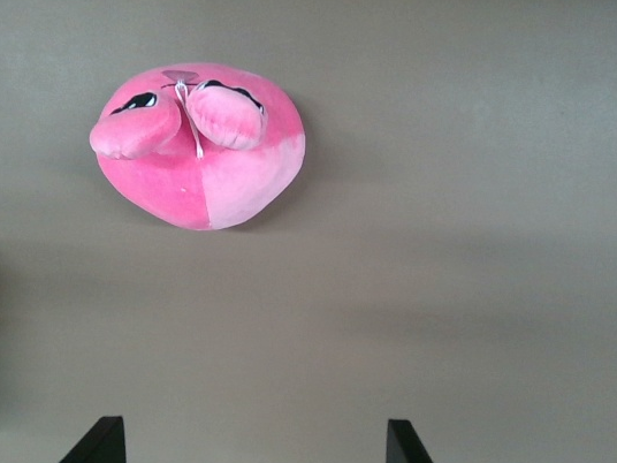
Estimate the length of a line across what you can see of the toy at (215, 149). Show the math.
Actual span ≈ 16.1 cm
Edge pixels: (113, 95), (286, 187)
Apparent span = sqrt((286 - 113)^2 + (187 - 95)^2) = 196 px
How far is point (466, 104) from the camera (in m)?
0.463
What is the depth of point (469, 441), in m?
0.574
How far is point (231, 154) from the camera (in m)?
0.334
